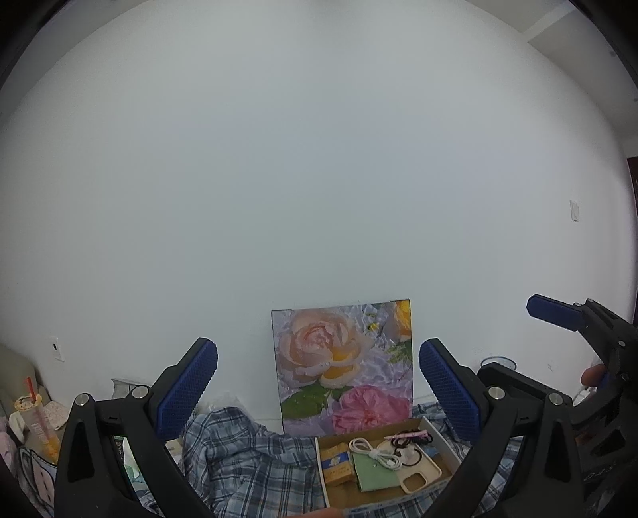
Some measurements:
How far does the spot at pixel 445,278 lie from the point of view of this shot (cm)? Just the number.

53.7

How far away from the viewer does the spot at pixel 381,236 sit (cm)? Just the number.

51.2

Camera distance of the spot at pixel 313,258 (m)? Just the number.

0.502

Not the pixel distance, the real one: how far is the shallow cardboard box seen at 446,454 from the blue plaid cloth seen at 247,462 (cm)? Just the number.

37.8

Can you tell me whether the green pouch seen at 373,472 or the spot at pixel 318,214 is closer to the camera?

green pouch seen at 373,472

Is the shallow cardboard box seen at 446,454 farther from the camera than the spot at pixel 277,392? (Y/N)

N

